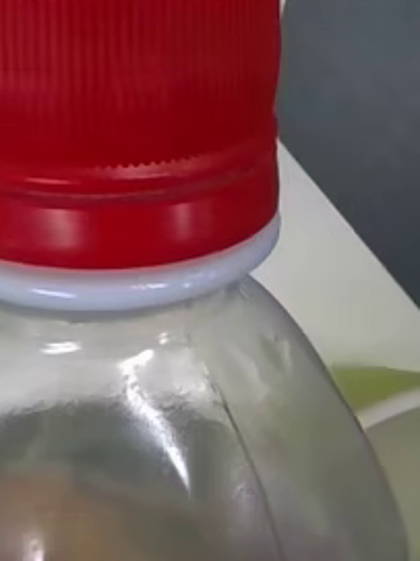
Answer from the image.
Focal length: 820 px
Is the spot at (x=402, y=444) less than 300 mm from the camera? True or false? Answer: false
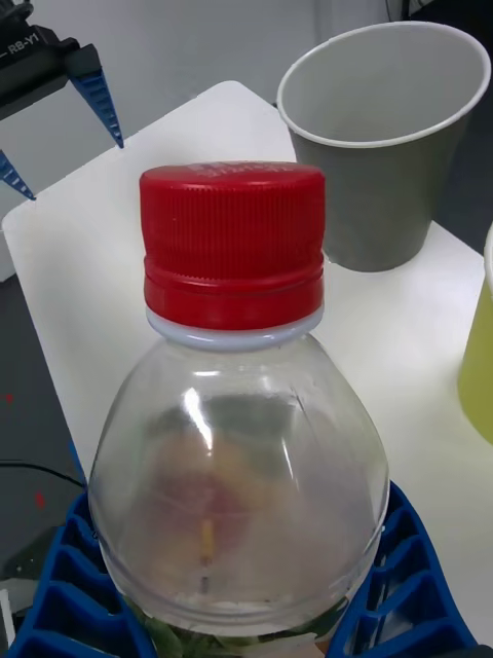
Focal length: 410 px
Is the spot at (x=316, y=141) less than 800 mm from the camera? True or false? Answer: true
